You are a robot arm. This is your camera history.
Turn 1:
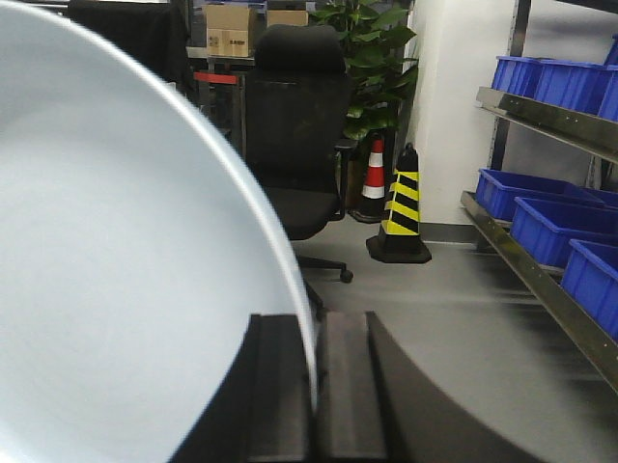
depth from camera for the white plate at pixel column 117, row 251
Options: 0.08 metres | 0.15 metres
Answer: 0.15 metres
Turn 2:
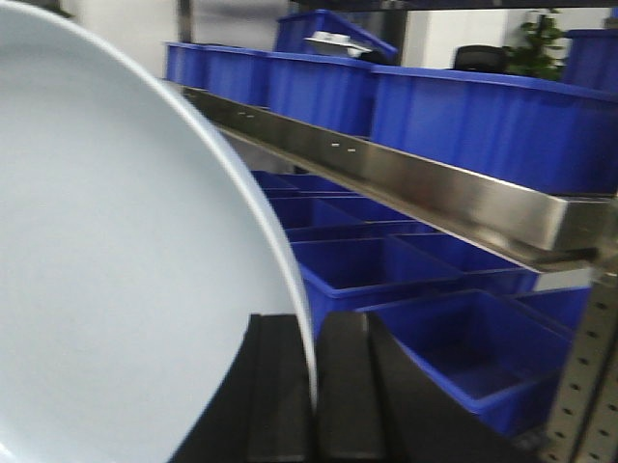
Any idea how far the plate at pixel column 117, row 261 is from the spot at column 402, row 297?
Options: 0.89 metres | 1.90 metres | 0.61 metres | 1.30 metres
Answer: 1.30 metres
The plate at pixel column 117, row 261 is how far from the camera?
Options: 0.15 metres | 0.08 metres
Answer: 0.15 metres
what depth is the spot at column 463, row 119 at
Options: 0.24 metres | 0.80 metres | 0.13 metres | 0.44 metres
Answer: 0.80 metres
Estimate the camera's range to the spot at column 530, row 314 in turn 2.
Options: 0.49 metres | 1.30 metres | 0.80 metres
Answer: 1.30 metres
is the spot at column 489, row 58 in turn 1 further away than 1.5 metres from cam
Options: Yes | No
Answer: Yes
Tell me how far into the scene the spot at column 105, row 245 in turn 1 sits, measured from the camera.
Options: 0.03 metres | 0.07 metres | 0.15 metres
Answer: 0.15 metres
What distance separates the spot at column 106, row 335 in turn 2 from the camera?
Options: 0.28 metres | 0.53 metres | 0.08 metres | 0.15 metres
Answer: 0.15 metres
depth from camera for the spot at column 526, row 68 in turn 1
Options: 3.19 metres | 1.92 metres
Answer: 1.92 metres
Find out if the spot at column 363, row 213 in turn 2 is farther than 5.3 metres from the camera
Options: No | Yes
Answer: No
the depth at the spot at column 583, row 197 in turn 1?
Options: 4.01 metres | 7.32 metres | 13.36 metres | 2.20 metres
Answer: 2.20 metres
